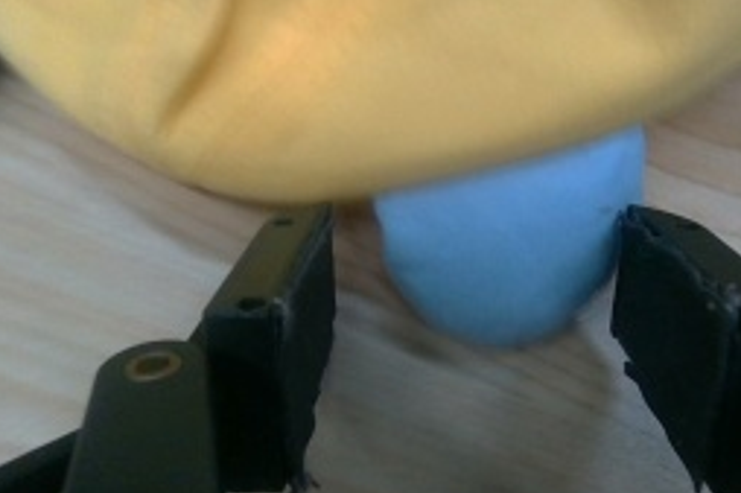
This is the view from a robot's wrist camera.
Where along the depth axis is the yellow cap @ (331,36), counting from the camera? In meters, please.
0.101 m
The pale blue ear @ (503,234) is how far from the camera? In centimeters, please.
10.3 cm
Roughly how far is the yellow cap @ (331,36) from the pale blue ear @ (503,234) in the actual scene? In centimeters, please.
4.2 cm
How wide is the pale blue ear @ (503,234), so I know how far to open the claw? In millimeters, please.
36 mm
